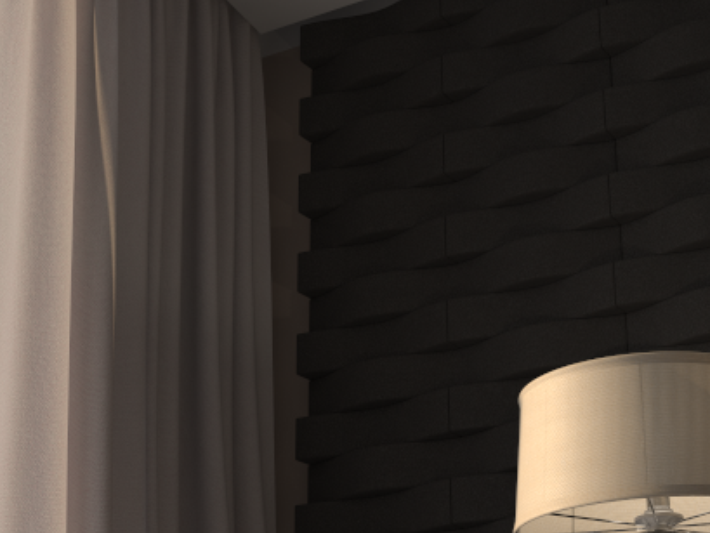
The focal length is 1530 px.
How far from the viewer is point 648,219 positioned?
123 inches

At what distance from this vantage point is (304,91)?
3880mm

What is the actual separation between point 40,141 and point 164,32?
0.56 metres

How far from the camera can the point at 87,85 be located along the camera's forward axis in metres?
3.11

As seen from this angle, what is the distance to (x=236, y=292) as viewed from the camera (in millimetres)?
3537

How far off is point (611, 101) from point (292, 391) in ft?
3.31

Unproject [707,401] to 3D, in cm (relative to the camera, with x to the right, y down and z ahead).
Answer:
(52, 20, 222)

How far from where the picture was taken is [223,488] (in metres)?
3.16

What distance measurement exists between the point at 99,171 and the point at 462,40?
96 centimetres

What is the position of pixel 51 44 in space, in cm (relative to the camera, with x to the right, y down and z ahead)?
(-56, -42, 306)

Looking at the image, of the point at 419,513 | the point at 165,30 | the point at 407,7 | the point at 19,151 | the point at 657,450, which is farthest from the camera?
the point at 407,7

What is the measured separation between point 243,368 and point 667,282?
0.98m

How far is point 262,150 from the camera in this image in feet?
12.4

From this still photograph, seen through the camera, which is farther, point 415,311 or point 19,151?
point 415,311

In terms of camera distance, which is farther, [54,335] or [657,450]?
[54,335]

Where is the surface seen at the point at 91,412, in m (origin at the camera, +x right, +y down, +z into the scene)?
(-0.47, 0.27, 2.85)

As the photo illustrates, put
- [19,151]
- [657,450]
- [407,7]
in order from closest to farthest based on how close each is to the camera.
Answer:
[657,450], [19,151], [407,7]

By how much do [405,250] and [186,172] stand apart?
513mm

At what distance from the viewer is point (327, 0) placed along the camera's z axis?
374 centimetres

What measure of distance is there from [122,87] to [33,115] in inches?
11.8

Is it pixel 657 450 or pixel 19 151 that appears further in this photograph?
pixel 19 151

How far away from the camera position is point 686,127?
10.2 ft

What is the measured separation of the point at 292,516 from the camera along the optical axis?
3485 millimetres
